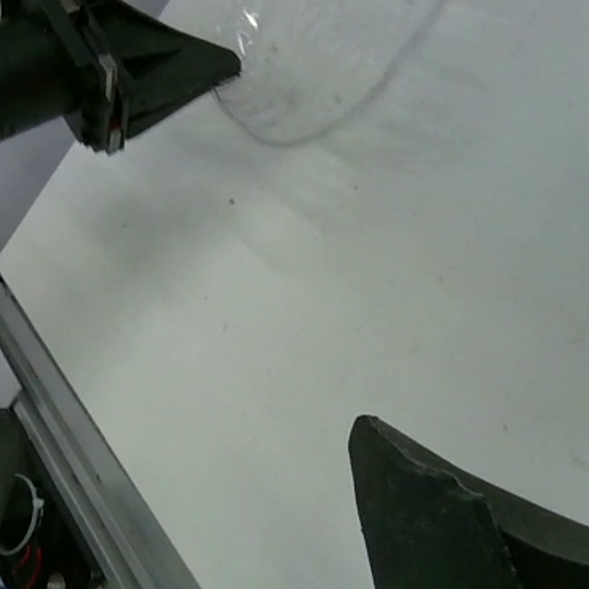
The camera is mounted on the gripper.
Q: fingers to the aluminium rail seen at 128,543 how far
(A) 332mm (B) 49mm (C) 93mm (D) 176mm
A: (A) 332mm
